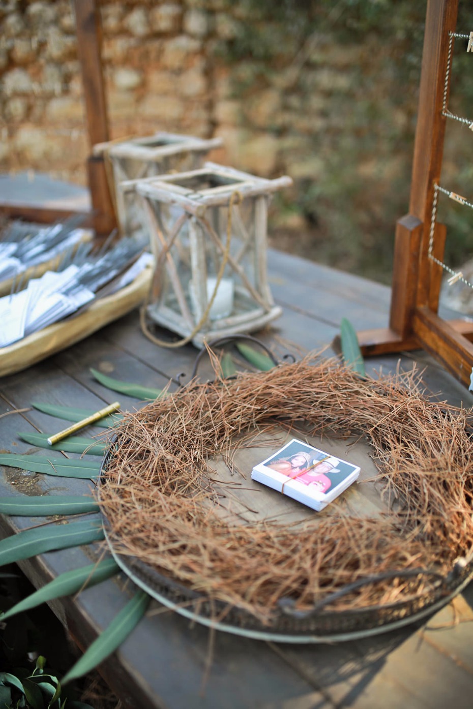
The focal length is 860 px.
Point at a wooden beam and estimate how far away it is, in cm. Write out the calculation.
Pixel: (405, 275)
Opposite edges: (401, 337), (410, 214)
Apparent span = sqrt((410 - 401)**2 + (337 - 214)**2) = 123 px
Physical span ~ 17.2 cm
Depth = focal length * physical span / apparent span = 860 * 17.2 / 123 = 120.3 cm
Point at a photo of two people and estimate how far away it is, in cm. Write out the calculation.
Pixel: (310, 466)
Opposite edges: (269, 458), (351, 474)
Apparent span = sqrt((351 - 269)**2 + (474 - 458)**2) = 84 px
Physical span ~ 9.1 cm
Depth = focal length * physical span / apparent span = 860 * 9.1 / 84 = 93.2 cm
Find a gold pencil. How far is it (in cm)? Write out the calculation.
Pixel: (84, 423)
Opposite edges: (48, 441), (119, 403)
Apparent span = sqrt((119 - 48)**2 + (441 - 403)**2) = 81 px
Physical span ~ 10.1 cm
Depth = focal length * physical span / apparent span = 860 * 10.1 / 81 = 107.2 cm
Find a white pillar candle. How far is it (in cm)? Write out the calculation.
Pixel: (220, 298)
Opposite edges: (218, 319), (223, 278)
Apparent span = sqrt((223 - 218)**2 + (319 - 278)**2) = 41 px
Physical span ~ 6.1 cm
Depth = focal length * physical span / apparent span = 860 * 6.1 / 41 = 128.0 cm
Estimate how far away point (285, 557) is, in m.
0.83
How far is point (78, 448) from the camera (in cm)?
102.7
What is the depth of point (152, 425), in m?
0.99
